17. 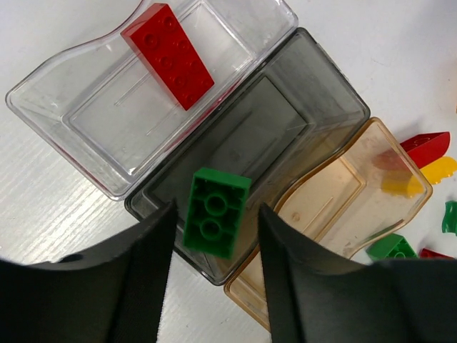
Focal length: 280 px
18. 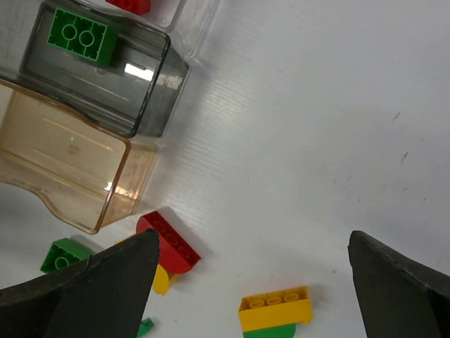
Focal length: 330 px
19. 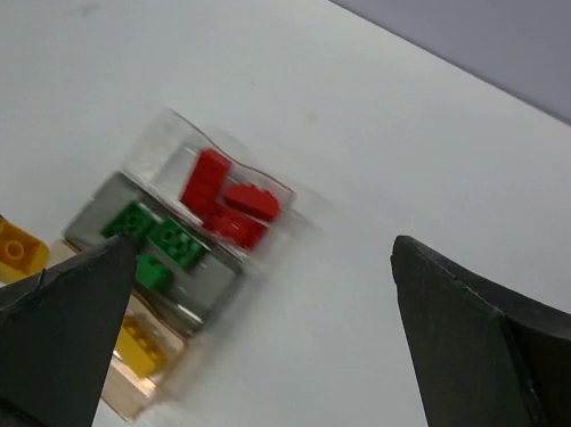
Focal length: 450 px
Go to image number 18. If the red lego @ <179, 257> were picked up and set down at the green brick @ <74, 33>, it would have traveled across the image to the left.
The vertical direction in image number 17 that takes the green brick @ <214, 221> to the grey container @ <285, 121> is up.
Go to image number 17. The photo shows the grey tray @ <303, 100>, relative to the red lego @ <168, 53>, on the right.
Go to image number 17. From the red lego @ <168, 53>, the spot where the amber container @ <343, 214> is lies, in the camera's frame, 15 cm right, 12 cm down and 8 cm forward.
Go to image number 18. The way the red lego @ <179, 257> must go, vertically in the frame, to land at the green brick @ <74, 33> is up.
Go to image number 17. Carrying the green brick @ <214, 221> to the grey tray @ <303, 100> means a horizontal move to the right in the frame.
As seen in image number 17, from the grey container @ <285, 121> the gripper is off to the left.
